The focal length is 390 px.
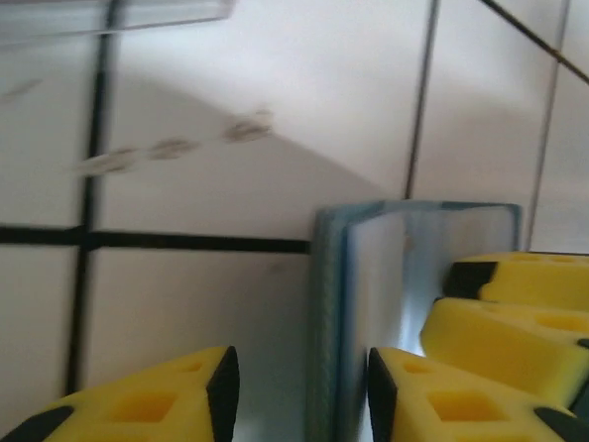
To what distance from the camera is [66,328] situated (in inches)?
3.17

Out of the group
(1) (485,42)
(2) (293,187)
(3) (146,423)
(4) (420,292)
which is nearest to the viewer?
(3) (146,423)

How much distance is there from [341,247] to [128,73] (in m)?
0.061

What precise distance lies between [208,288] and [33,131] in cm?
5.0

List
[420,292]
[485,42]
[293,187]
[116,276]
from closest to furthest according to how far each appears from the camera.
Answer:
[116,276], [293,187], [420,292], [485,42]

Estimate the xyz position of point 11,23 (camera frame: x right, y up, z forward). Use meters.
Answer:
(-0.050, 0.035, 0.070)

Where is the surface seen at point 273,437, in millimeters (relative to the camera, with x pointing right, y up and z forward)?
(-6, -64, 116)

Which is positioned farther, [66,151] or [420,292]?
[420,292]

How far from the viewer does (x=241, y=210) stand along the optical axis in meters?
0.101

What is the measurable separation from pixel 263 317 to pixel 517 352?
62 millimetres

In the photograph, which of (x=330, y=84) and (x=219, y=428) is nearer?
(x=219, y=428)

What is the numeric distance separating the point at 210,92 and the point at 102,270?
0.153ft

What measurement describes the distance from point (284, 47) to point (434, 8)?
0.067 metres

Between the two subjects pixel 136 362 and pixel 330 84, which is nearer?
pixel 136 362

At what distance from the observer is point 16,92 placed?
7.1 centimetres

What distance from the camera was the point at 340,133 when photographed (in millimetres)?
117

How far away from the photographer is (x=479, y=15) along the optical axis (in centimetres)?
15.0

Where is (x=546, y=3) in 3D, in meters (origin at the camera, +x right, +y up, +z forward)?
(0.117, 0.101, 0.179)

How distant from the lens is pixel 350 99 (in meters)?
0.118

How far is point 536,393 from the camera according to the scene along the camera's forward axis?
0.076 m

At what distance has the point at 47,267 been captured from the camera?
0.253 ft

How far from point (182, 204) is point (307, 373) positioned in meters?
0.065

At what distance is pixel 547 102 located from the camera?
0.628ft
